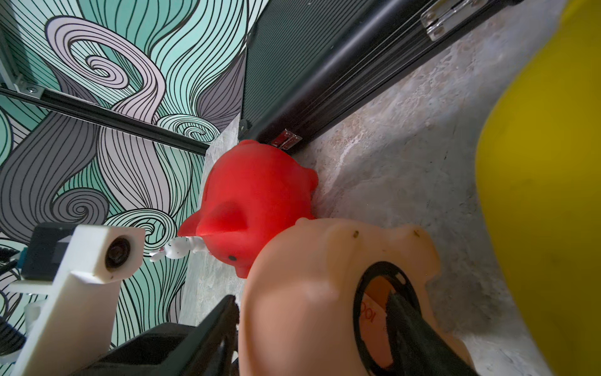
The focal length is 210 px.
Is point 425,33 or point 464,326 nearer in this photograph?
point 464,326

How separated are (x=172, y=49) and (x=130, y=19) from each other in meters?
0.067

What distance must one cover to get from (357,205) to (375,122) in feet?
0.232

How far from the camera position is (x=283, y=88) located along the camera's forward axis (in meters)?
0.208

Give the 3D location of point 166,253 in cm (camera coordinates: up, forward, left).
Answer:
(-11.0, 36.6, 24.1)

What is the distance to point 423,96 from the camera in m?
0.162

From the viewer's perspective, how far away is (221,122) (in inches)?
23.27

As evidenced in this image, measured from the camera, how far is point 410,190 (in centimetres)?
15.4

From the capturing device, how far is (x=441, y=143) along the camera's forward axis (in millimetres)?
145

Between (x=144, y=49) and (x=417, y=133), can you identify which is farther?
(x=144, y=49)

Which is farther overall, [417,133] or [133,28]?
[133,28]

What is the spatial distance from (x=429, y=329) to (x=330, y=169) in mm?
163

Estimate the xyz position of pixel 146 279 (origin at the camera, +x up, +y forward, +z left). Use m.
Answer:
(-0.221, 0.534, 0.403)

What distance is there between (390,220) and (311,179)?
0.288 feet

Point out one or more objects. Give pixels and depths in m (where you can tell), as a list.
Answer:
- yellow piggy bank [536,195]
- red piggy bank [254,195]: 0.170 m

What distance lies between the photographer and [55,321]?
0.357 ft

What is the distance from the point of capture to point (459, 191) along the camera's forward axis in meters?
0.131

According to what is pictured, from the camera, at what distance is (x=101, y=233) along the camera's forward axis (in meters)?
0.122
